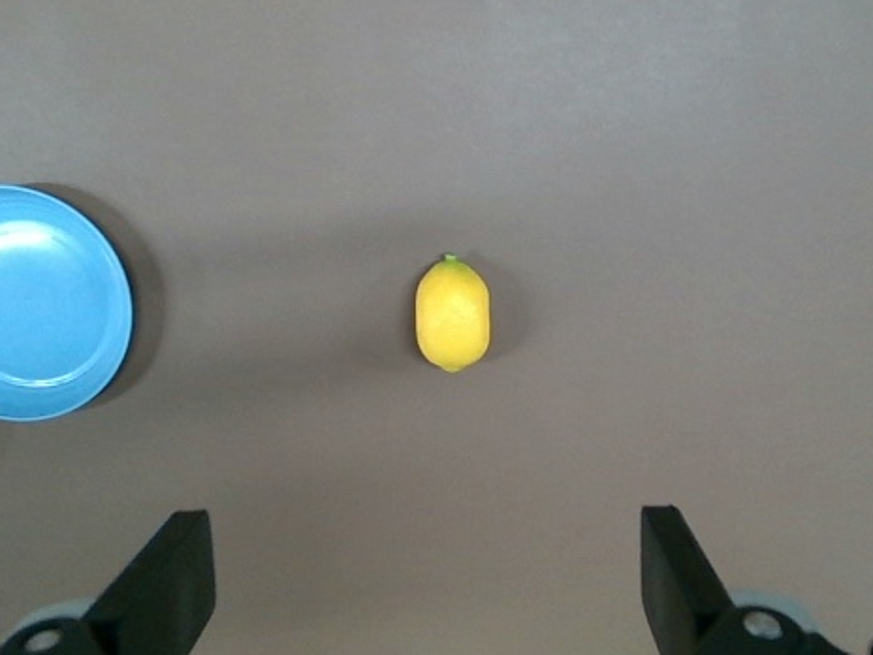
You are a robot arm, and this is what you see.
The yellow lemon at pixel (450, 313): how far in front of the fingers, along the direction the hand points, in inches? A rough figure will do. Tell me briefly. Something like 15 inches.
